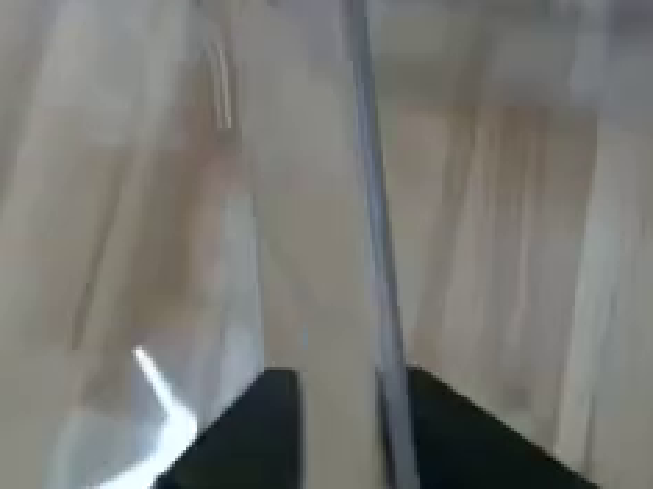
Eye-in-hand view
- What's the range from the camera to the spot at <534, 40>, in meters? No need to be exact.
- Roughly 0.35 m.
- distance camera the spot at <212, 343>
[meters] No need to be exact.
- That's 0.34 m.
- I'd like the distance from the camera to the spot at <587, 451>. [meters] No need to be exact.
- 0.31 m from the camera.
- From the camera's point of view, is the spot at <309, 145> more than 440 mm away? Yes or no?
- No.
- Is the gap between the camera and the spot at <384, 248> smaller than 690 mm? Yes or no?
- Yes.
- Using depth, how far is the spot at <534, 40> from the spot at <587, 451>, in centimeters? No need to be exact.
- 15 cm
